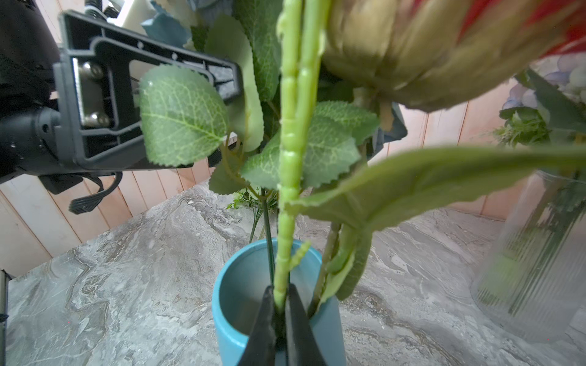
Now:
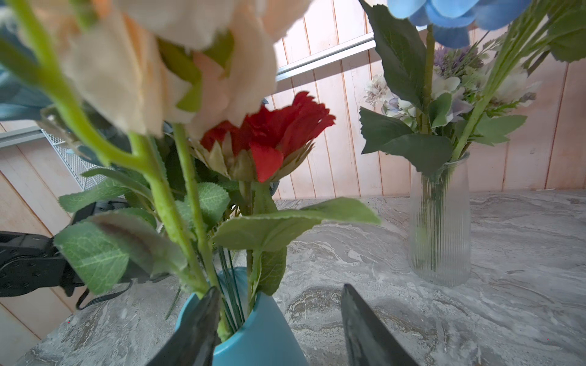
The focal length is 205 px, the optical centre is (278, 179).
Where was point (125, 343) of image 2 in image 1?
[149, 271]
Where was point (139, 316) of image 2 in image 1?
[164, 251]
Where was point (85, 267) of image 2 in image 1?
moved
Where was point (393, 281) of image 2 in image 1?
[447, 307]
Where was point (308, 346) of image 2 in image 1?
hidden
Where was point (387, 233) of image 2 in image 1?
[444, 250]
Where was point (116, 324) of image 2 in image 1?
[143, 251]
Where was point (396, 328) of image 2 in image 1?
[444, 363]
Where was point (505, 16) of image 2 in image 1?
out of view
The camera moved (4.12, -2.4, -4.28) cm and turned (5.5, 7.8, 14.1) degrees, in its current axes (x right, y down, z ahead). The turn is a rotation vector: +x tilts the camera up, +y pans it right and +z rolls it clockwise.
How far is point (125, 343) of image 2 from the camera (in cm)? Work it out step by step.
Same point in image 1: (149, 271)
Lens distortion: small, but non-square pixels can throw off triangulation
Estimated depth ≈ 41.1 cm
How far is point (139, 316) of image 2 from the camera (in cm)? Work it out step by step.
Same point in image 1: (164, 251)
Lens distortion: small, but non-square pixels can throw off triangulation
Estimated depth ≈ 46.2 cm
